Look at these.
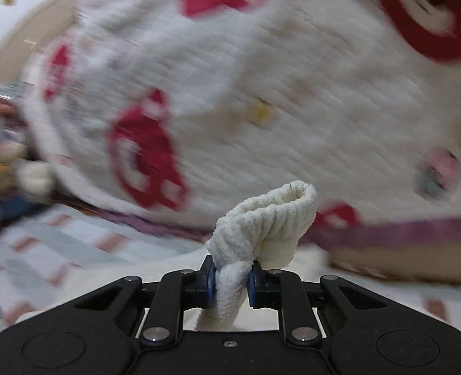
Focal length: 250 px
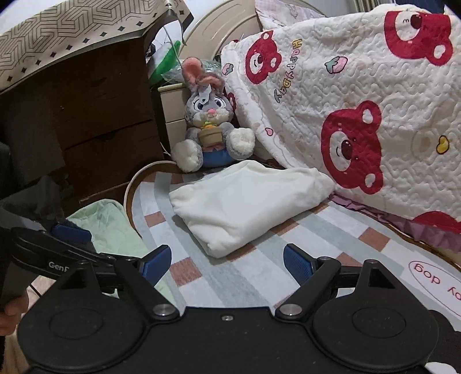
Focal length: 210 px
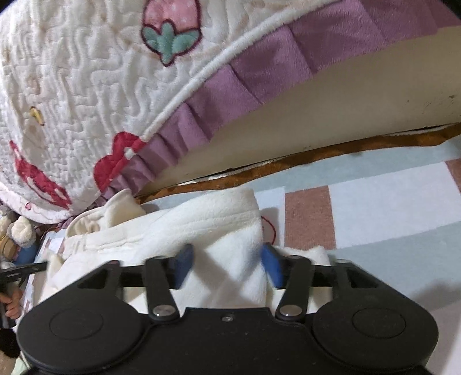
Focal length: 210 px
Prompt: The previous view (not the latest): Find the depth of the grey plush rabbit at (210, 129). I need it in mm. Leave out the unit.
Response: 747

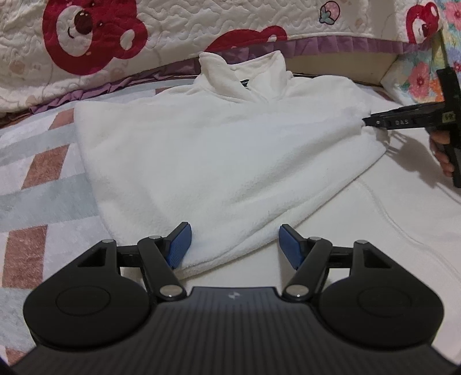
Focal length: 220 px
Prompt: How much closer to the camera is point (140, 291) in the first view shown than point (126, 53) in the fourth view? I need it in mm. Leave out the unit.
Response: 247

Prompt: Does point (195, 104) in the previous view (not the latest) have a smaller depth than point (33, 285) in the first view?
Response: yes

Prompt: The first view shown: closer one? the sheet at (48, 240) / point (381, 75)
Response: point (381, 75)

